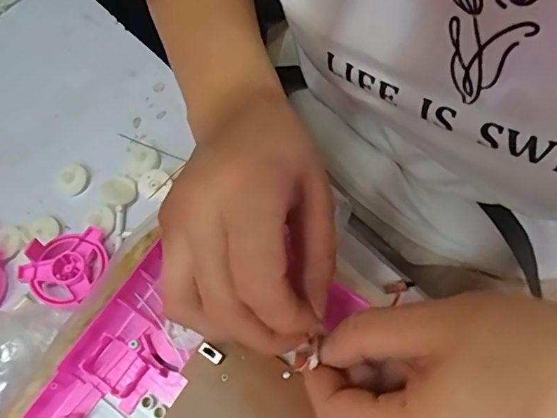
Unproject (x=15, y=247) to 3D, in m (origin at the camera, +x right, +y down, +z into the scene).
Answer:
(-0.174, 0.025, 0.312)

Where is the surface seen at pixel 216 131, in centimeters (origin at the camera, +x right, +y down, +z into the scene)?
(-3.0, -3.7, 23.4)

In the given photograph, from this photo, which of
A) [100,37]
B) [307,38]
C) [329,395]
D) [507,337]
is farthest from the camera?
[100,37]

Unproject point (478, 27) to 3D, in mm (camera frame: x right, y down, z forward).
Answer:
(76, -69, 190)

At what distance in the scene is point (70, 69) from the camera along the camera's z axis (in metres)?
0.381

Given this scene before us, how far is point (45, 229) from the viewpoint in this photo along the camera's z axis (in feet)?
1.041

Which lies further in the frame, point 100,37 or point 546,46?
point 100,37

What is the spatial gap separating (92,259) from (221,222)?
155 millimetres

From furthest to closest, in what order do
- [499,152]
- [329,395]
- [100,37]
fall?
[100,37], [499,152], [329,395]

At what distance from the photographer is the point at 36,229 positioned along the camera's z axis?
31.6 centimetres

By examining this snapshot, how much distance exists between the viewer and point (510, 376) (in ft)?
0.556

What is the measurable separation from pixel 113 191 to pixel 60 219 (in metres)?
0.042

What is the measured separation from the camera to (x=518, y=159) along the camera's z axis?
0.772 ft

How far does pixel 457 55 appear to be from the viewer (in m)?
0.204

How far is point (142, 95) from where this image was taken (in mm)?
368

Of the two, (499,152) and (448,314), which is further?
(499,152)

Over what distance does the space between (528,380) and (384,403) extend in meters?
0.050

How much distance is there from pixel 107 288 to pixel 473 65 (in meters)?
0.211

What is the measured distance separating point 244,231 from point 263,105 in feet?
0.257

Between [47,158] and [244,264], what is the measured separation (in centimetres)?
23.3

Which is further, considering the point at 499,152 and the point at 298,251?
the point at 499,152

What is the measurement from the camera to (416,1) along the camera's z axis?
0.208 meters

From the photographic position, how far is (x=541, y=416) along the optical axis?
0.167 metres
